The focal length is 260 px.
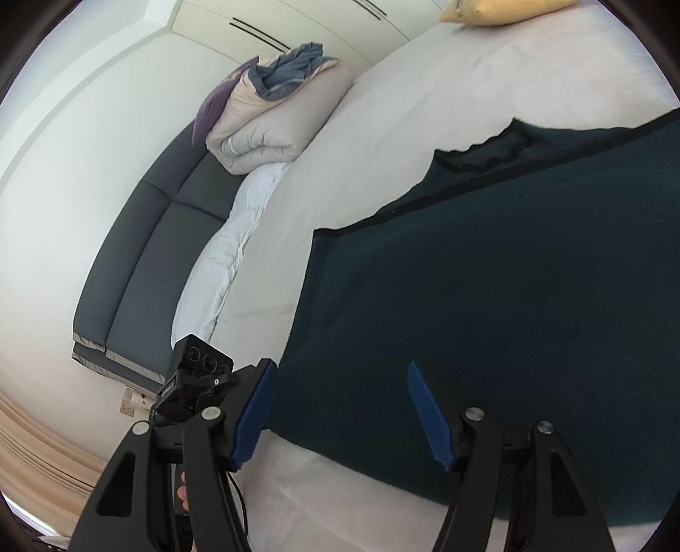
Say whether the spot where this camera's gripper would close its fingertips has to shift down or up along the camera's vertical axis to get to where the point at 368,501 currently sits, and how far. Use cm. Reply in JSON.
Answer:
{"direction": "down", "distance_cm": 11.2}

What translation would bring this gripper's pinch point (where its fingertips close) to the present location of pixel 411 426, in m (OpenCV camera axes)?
(0.043, 0.047, 0.016)

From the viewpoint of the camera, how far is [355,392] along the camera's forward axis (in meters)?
0.19

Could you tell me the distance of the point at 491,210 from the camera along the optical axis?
16.3 centimetres

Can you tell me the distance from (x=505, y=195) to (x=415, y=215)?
0.09m

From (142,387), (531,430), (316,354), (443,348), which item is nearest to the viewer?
(531,430)

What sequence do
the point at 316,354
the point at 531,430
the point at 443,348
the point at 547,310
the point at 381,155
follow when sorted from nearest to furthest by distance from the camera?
1. the point at 531,430
2. the point at 547,310
3. the point at 443,348
4. the point at 316,354
5. the point at 381,155

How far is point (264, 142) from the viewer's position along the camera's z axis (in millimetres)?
920

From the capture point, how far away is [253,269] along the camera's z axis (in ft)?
2.16

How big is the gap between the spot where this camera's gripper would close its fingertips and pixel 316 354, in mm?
122

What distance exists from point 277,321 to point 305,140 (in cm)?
84.3

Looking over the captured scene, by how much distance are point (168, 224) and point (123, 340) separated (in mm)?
612

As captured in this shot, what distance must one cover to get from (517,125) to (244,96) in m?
1.01

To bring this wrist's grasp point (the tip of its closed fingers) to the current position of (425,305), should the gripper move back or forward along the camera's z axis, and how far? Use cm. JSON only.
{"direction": "forward", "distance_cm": 5.0}

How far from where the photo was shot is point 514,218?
0.14 m

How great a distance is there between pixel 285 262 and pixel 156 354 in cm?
95.7

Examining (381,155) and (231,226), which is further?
(231,226)

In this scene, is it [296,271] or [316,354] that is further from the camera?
[296,271]

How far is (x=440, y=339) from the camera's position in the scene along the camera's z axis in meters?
0.16

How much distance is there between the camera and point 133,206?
966 millimetres

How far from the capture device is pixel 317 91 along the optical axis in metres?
0.87

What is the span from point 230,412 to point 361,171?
1.345 feet

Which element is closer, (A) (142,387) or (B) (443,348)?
(B) (443,348)

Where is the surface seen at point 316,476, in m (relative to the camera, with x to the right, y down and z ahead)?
(-0.022, 0.162, 0.191)

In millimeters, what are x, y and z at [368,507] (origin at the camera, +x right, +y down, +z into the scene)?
(19, 152, 140)

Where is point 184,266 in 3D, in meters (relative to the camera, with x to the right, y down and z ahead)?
(-0.757, -0.131, 1.094)

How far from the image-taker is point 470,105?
0.805 ft
